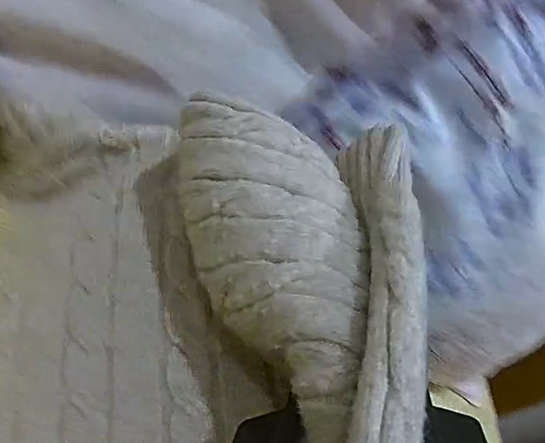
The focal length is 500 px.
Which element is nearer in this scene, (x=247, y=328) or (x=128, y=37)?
(x=247, y=328)

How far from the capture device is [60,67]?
0.17 metres

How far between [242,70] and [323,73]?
51mm

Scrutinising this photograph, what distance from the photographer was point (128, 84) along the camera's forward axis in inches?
7.42

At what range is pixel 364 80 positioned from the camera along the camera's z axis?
26.1 centimetres

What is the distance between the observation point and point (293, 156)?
0.12m

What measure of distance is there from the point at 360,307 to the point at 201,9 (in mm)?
135

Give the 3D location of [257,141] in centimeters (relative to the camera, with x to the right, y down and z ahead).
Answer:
(-0.4, -1.9, 12.1)

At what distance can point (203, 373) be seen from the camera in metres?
0.12

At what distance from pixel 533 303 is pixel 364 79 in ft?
0.76

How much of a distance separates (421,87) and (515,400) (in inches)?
67.51

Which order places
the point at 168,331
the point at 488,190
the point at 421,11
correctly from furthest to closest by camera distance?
the point at 488,190
the point at 421,11
the point at 168,331

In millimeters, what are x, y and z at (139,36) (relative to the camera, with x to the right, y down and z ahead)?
(-51, -68, 175)

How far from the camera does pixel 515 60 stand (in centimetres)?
23.8

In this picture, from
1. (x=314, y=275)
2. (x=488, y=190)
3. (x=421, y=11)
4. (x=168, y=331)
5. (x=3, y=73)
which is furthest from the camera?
(x=488, y=190)

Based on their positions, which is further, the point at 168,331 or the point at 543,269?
the point at 543,269

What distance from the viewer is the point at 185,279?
13.4 centimetres

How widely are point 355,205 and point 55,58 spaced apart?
0.423ft

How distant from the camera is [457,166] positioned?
0.26 metres

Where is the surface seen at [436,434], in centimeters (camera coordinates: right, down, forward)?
(3.0, 4.0, 8.4)

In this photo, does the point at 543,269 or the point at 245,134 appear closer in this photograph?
the point at 245,134

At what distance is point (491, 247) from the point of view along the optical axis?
0.984 feet
